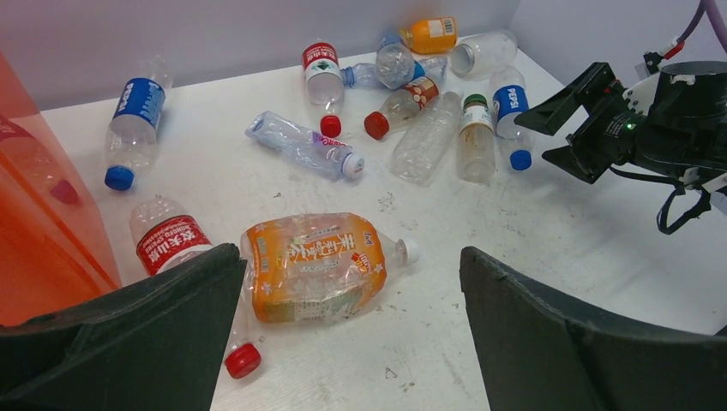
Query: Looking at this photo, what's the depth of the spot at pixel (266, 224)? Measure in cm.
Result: Roughly 40 centimeters
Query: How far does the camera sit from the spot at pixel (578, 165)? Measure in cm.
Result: Roughly 49 centimeters
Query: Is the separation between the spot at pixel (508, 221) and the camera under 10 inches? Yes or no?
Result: No
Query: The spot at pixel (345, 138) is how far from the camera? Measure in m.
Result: Roughly 0.60 meters
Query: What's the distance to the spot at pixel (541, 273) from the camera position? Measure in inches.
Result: Roughly 19 inches
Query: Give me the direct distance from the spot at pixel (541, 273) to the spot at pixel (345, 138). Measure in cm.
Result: Roughly 35 centimeters
